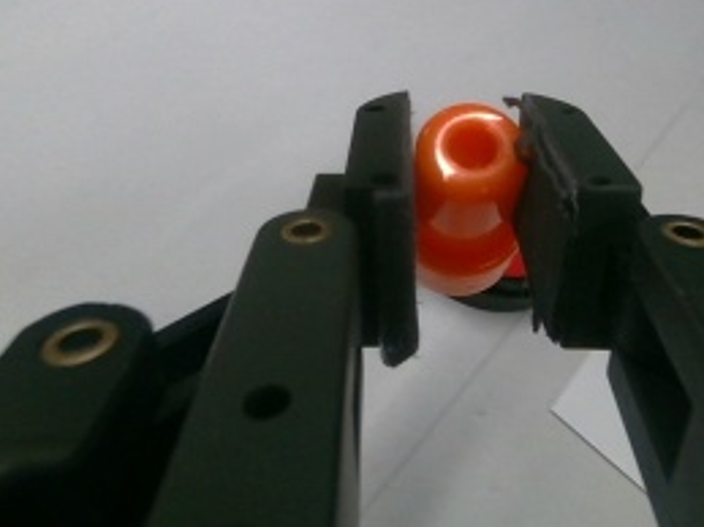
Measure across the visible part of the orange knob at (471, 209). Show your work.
Actual size: about 3.5 cm
Edges: (471, 104), (471, 292)
Size in pixels = 292 - 104 = 188 px
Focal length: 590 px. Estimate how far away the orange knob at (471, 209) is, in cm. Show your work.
Depth = focal length * actual size / size in pixels = 590 * 3.5 / 188 = 11.0 cm
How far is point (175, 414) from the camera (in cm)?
6.3
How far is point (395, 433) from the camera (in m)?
0.163
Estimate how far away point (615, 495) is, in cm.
16.4
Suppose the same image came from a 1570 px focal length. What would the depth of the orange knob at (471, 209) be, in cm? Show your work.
Depth = focal length * actual size / size in pixels = 1570 * 3.5 / 188 = 29.2 cm
